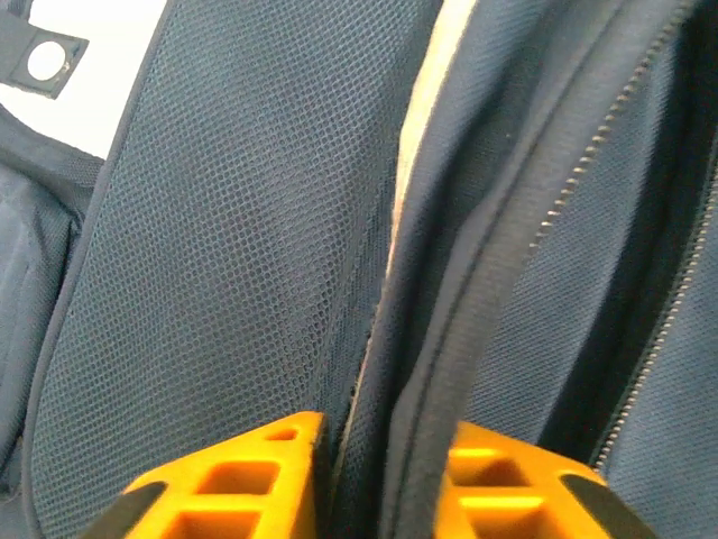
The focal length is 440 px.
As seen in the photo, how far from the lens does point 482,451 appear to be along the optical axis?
2.77 inches

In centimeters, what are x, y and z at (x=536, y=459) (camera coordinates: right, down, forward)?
(2.8, 2.9, 6.7)

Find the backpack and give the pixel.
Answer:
(224, 281)

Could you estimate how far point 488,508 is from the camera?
58mm

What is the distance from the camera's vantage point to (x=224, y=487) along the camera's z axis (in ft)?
0.226

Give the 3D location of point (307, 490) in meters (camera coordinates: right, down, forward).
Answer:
(-0.007, 0.032, 0.063)

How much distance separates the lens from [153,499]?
0.196ft

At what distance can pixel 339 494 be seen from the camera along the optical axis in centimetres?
6.9

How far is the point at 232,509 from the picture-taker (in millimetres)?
59

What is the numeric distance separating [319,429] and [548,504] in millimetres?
39

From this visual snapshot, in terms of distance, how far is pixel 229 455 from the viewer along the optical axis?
71mm

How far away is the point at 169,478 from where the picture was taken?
0.212 ft
